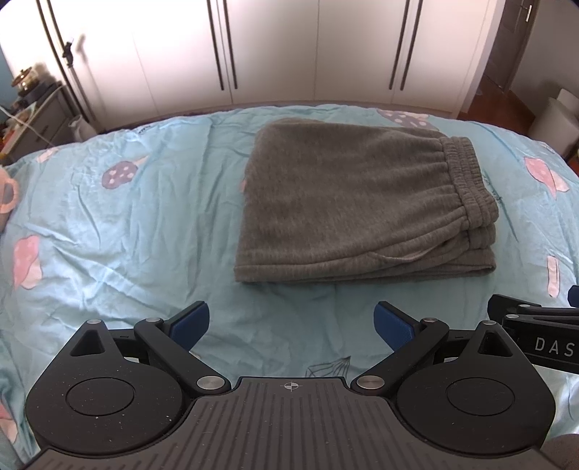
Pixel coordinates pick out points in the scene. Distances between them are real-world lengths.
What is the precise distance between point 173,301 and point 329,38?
47.38 inches

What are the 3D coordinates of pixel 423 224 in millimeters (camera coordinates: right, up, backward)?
(150, 18, -285)

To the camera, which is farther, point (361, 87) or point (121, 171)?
point (361, 87)

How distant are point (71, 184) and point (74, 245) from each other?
166mm

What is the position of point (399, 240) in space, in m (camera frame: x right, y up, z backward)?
(0.117, -0.001, -0.281)

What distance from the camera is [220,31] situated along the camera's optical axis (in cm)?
88.0

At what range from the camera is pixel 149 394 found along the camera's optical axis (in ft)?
0.169

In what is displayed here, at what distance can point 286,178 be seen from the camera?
32.7cm

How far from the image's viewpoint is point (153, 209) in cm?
38.0

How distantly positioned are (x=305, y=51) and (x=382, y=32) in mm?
369

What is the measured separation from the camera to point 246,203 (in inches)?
12.10

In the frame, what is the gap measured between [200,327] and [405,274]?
0.257 metres

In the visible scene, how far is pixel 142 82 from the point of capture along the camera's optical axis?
1019mm

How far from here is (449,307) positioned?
0.296m

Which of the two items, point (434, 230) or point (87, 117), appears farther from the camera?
point (87, 117)

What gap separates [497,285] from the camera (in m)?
0.307

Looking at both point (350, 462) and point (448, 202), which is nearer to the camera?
point (350, 462)
